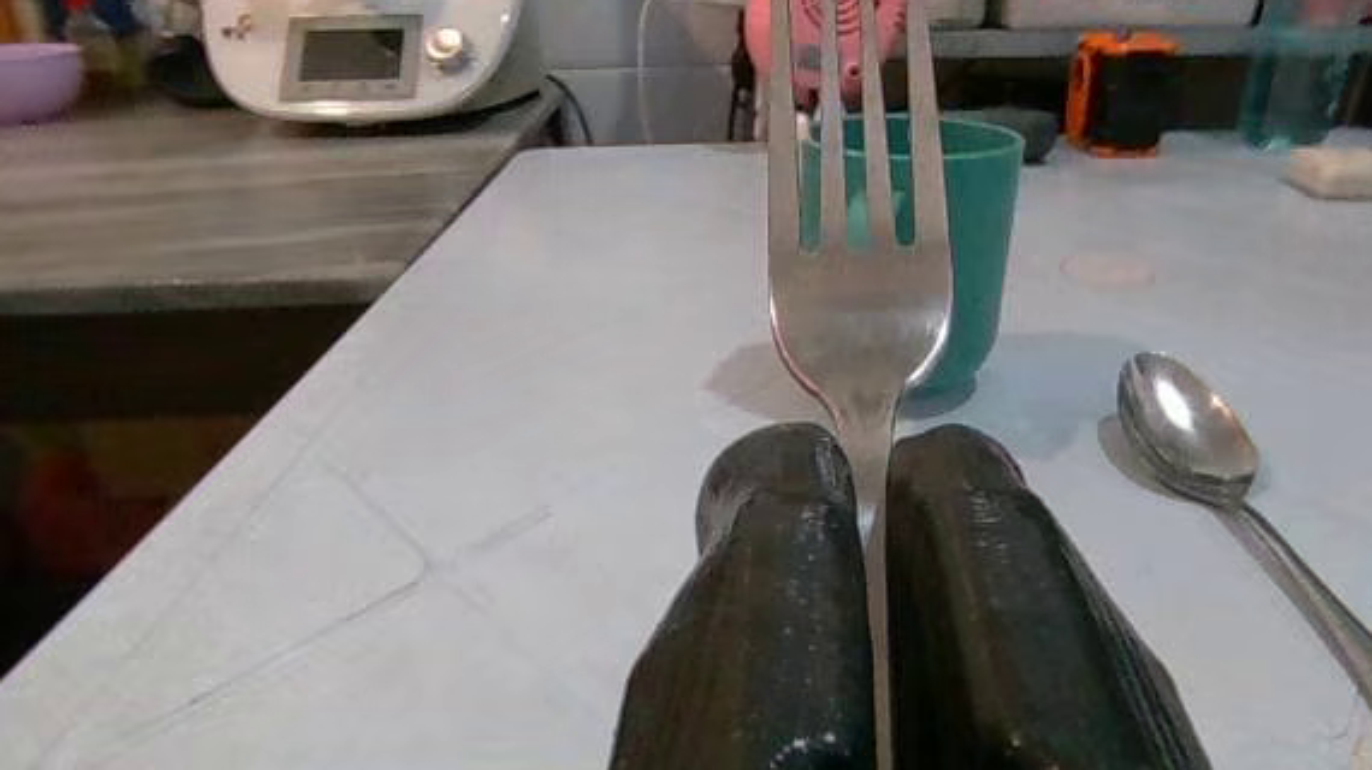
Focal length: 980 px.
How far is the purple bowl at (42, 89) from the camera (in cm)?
91.5
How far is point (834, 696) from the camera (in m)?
0.061
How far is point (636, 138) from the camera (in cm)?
119.5
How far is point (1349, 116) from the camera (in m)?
0.907
